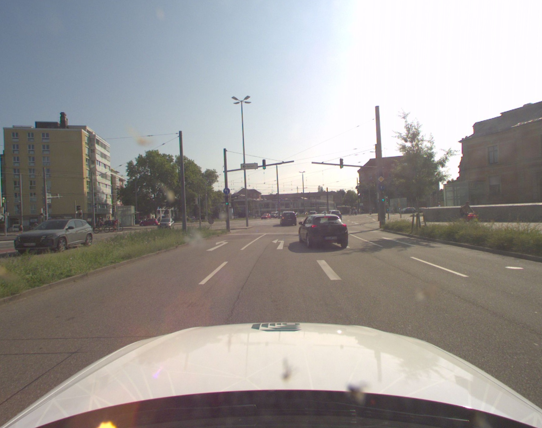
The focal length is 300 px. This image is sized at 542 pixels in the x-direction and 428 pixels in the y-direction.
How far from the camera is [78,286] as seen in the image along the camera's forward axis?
253 inches

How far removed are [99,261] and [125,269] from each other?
1414 millimetres

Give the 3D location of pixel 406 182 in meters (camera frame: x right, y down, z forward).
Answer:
(8.58, -1.97, 18.76)

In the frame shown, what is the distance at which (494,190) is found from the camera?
146ft

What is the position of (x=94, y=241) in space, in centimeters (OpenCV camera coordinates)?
(-773, 119, 1291)

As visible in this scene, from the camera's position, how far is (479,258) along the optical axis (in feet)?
29.3

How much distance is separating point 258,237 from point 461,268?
1229 cm

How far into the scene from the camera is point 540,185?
35058mm

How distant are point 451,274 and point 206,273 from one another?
5988 mm

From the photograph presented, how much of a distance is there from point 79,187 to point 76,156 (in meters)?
7.08

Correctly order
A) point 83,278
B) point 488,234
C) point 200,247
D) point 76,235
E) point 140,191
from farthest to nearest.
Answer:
point 140,191, point 76,235, point 200,247, point 488,234, point 83,278

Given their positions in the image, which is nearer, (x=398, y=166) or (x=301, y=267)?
(x=301, y=267)

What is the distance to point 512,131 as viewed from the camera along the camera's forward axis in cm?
3791

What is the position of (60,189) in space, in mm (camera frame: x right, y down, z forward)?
(-48383, -5616, 67633)

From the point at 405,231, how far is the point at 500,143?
31.2 metres

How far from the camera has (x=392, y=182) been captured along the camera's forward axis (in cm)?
2001

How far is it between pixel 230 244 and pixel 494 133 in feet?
139

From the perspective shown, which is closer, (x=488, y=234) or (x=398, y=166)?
(x=488, y=234)

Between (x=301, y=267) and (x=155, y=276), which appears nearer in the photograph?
(x=155, y=276)

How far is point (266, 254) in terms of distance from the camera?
1083 centimetres

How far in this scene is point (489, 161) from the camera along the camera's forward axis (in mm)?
40659

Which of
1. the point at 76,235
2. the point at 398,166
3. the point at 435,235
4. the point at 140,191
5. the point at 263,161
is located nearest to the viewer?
the point at 435,235

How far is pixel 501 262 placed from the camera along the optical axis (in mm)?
8349
